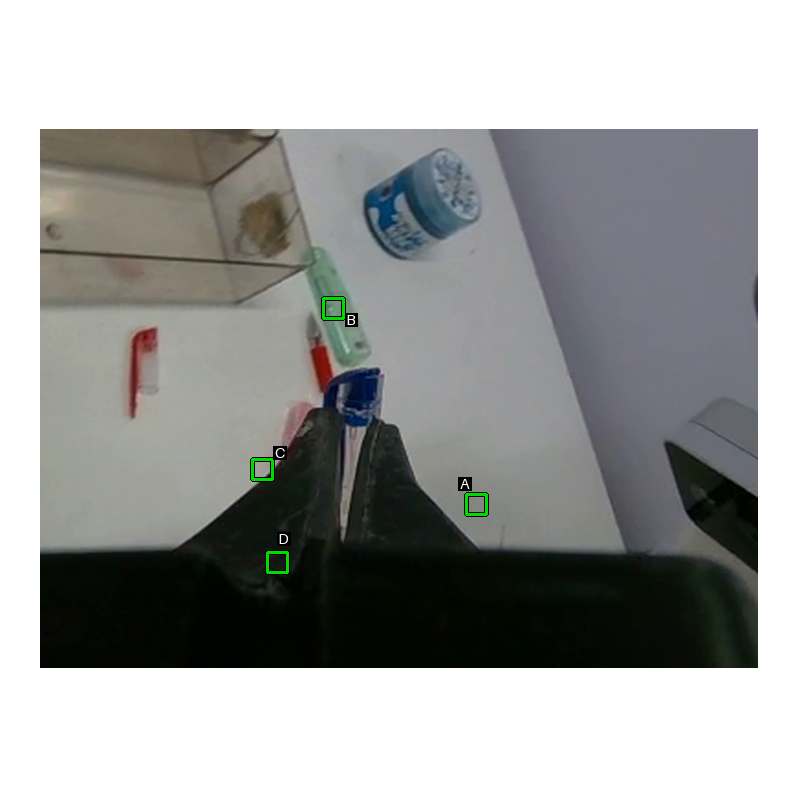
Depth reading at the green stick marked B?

48.6 cm.

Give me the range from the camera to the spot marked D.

7.6 cm.

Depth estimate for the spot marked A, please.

57.0 cm.

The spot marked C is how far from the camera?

41.4 cm.

